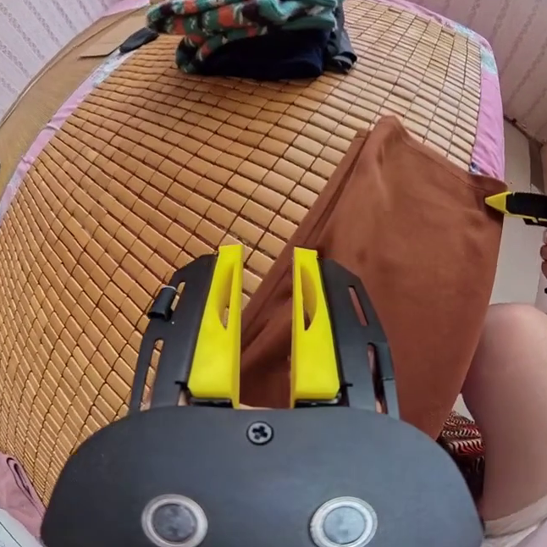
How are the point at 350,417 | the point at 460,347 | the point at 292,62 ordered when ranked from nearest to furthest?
1. the point at 350,417
2. the point at 460,347
3. the point at 292,62

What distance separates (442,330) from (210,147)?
0.407 m

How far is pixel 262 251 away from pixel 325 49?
379 millimetres

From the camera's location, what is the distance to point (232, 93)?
341mm

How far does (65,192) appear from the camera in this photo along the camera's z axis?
35.1 cm

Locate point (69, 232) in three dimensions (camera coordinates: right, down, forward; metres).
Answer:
(-0.375, -0.064, 0.334)

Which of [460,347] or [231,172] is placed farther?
[231,172]

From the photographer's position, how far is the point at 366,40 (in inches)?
13.28

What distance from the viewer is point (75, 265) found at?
323 mm

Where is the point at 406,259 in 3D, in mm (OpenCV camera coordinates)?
(155, -13, 251)

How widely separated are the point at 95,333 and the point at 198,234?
0.748 feet

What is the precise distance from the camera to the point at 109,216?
1.078 feet

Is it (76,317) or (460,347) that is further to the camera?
(76,317)

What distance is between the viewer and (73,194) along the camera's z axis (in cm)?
34.7

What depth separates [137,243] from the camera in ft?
1.034

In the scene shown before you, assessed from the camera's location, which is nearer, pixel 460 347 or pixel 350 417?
pixel 350 417

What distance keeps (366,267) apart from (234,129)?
0.285 meters

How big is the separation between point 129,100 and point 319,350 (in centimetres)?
60.5

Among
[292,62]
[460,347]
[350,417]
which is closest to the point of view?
[350,417]

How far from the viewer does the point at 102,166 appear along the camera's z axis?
0.348 meters

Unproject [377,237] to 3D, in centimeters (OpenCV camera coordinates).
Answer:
(12.1, -4.0, 25.8)

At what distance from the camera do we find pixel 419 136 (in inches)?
11.41

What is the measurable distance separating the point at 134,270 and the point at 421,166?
432 millimetres
